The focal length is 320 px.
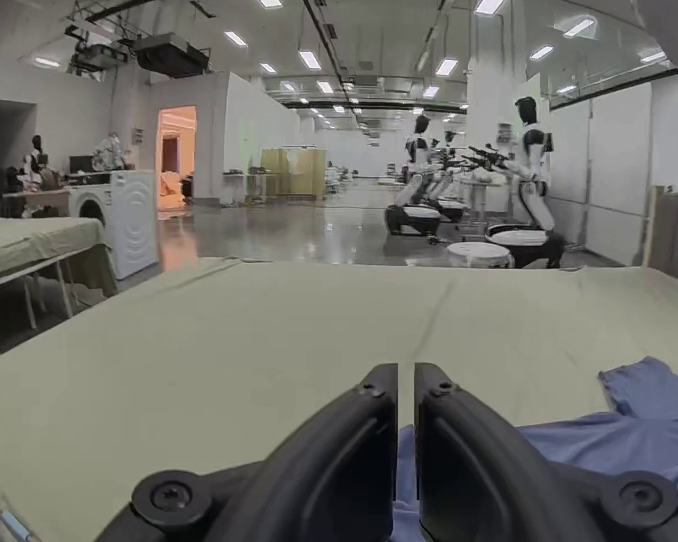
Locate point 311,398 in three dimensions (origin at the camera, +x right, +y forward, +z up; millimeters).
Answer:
(-48, 494, -202)

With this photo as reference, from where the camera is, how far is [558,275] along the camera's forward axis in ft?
3.340

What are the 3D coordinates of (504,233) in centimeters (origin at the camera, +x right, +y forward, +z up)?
(141.9, 252.1, 30.6)

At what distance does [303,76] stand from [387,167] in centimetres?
343.2

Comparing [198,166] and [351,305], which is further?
[198,166]

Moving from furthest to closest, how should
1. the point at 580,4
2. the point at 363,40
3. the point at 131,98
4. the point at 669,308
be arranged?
the point at 363,40 → the point at 131,98 → the point at 580,4 → the point at 669,308

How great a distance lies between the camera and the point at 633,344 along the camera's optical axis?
499mm

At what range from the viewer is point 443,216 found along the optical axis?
185.44 inches

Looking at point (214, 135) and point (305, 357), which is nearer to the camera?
point (305, 357)

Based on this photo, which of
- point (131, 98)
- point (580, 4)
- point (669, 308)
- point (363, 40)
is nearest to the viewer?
point (669, 308)

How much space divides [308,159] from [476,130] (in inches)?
158.94

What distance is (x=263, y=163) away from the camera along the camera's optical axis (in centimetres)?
771.0

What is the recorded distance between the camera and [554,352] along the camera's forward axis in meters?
0.546

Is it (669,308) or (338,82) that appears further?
(338,82)

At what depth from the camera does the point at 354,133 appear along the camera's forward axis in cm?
751.3

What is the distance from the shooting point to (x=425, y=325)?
726mm

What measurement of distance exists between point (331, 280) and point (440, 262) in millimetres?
2104

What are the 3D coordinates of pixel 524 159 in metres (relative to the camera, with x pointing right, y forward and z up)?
(1.544, 2.281, 0.924)

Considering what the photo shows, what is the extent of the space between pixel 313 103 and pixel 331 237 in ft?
16.918

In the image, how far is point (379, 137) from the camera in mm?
7412

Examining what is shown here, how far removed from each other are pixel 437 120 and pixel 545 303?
25.998 feet

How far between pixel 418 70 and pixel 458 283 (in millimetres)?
8343

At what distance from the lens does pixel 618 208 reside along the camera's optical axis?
2227mm
